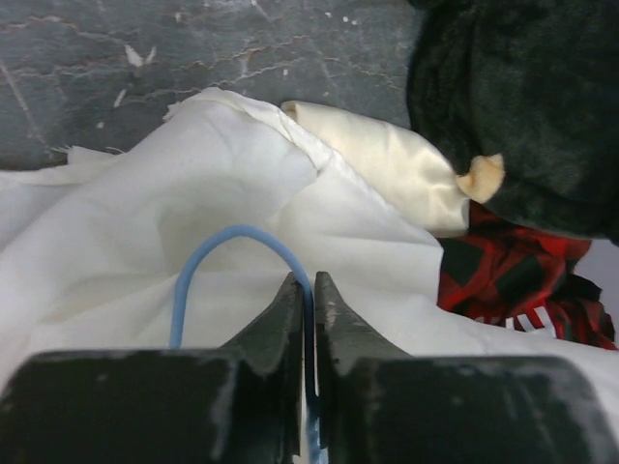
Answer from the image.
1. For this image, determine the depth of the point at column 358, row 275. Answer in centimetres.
19.2 cm
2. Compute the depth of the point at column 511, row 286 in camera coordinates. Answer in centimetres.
28.7 cm
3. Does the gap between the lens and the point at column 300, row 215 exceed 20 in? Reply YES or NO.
NO
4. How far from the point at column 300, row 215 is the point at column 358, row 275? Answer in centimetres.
4.3 cm
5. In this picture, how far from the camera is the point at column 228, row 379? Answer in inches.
1.3 in
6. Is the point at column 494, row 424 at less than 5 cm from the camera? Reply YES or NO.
YES
